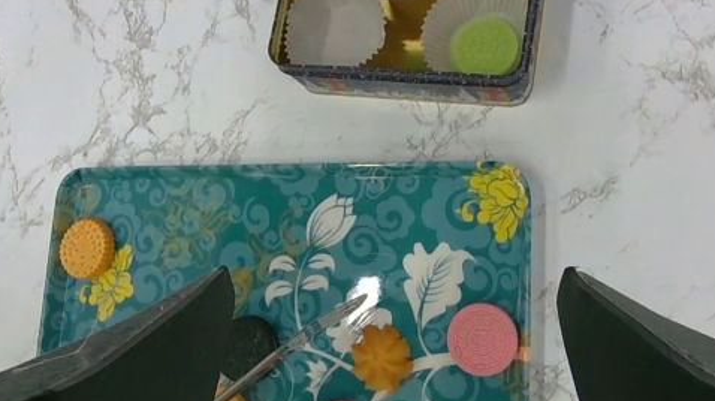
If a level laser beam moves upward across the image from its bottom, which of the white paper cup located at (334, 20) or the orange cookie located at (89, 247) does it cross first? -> the orange cookie
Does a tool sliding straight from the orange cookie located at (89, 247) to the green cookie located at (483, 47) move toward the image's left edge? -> no
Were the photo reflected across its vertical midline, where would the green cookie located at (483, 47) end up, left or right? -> left
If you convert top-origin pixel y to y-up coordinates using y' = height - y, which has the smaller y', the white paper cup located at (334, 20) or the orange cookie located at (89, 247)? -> the orange cookie
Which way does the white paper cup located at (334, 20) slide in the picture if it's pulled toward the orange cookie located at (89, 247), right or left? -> left
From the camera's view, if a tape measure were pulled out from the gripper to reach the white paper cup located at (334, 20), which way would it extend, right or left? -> left
